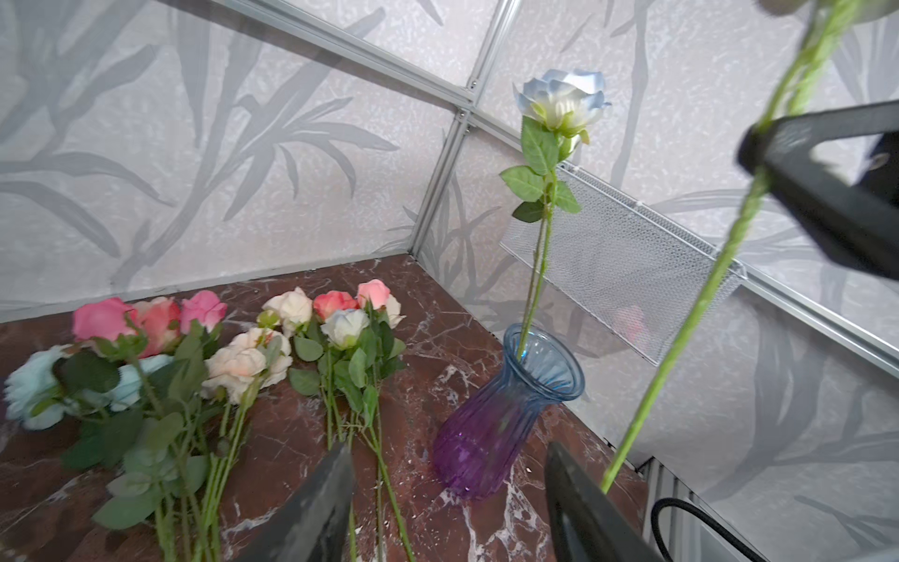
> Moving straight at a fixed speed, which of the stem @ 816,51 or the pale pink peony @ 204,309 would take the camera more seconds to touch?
the pale pink peony
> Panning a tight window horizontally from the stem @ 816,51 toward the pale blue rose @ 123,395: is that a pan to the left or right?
left
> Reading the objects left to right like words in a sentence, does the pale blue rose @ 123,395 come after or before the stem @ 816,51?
before
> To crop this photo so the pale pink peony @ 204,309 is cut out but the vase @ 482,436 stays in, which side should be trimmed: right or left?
left
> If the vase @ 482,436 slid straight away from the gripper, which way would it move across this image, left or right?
right
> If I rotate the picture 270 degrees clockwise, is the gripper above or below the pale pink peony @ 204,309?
above
